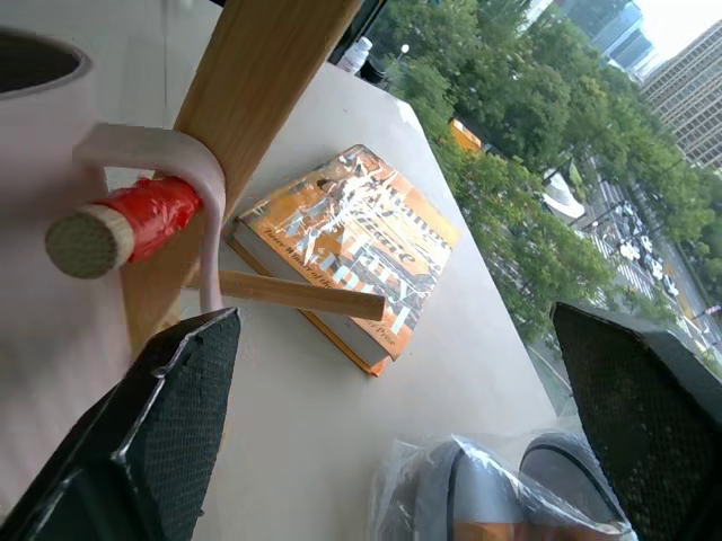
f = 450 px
Depth to the spot at (641, 499), please. Report lengths in meters. Number only.

0.071

The spot at (137, 236) or the spot at (348, 381): which one is nearer the camera?

spot at (137, 236)

At which pixel can you see the red-taped peg, and how far away, in meters? Don't guess: give n/a if it isn't shown.

(124, 219), 0.087 m

